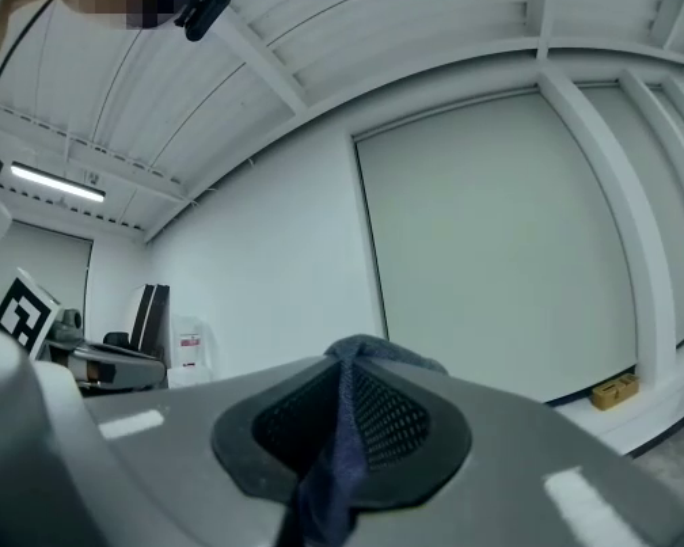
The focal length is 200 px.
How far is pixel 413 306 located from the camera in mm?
1075

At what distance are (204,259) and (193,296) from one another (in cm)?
40.5

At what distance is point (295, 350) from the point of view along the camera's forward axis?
1.22 m

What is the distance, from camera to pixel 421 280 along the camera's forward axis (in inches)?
42.09

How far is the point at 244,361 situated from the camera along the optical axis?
1.41 meters

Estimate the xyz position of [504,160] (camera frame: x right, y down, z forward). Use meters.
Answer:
(0.961, -0.655, 0.896)

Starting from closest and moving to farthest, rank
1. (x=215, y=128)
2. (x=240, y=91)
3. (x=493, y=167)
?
(x=493, y=167) → (x=240, y=91) → (x=215, y=128)

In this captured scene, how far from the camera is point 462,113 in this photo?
1022 millimetres

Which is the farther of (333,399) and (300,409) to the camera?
(333,399)

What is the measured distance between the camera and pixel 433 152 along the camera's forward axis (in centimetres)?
109.9

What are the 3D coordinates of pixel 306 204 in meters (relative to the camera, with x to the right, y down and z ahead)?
(-0.247, -0.468, 1.321)

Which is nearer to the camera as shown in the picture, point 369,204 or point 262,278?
point 369,204

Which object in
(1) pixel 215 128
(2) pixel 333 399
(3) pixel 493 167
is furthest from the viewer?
(1) pixel 215 128

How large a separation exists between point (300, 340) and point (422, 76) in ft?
6.48

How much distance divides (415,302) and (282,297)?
82.3 centimetres

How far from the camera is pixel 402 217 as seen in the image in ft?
3.79

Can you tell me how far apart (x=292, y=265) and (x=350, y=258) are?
413 mm

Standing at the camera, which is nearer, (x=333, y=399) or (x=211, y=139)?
(x=333, y=399)

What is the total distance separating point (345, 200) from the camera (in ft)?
3.90

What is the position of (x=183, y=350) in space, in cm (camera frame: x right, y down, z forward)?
(-132.4, 66.7, 143.8)

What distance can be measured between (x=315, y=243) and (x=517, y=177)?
50.53 inches

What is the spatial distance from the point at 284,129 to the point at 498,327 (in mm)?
1941

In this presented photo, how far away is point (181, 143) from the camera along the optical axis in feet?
4.61
